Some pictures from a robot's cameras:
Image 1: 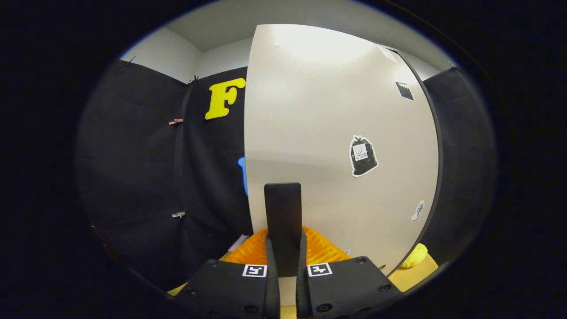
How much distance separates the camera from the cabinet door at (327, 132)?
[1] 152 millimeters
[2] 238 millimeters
[1] 152 millimeters
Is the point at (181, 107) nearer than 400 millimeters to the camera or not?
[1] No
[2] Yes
[1] No
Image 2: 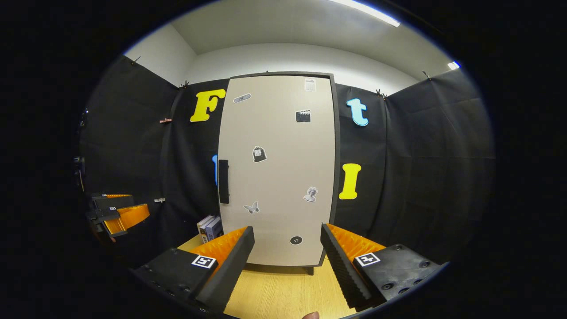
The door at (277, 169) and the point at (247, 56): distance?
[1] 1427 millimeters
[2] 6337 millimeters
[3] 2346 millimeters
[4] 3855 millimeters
[1] 1427 millimeters
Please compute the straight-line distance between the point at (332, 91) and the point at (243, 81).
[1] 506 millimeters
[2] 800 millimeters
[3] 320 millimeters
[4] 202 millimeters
[3] 320 millimeters
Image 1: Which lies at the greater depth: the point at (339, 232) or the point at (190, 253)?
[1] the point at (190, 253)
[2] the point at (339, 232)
[1] the point at (190, 253)
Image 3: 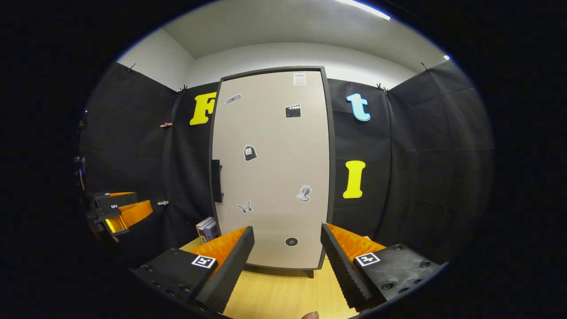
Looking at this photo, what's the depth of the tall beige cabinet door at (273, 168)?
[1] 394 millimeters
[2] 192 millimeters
[1] 394 millimeters
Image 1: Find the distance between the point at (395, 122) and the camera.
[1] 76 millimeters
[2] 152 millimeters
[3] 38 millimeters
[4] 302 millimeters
[2] 152 millimeters
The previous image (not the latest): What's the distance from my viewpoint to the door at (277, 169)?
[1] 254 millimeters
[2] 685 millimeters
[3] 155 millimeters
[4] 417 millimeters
[4] 417 millimeters
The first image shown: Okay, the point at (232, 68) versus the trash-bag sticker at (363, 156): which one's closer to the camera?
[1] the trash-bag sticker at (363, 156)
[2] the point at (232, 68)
[1] the trash-bag sticker at (363, 156)
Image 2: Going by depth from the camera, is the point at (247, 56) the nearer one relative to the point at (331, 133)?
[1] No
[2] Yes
[1] No
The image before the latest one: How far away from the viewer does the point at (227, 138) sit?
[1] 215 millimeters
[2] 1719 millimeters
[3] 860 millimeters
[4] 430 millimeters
[4] 430 millimeters
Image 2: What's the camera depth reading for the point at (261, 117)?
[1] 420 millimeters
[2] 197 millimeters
[1] 420 millimeters
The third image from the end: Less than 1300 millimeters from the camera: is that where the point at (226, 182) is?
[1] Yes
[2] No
[1] Yes
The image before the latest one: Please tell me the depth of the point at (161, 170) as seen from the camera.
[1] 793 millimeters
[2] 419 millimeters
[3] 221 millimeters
[1] 793 millimeters
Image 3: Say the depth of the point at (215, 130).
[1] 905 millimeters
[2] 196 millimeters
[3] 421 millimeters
[3] 421 millimeters
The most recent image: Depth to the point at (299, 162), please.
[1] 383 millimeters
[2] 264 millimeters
[1] 383 millimeters
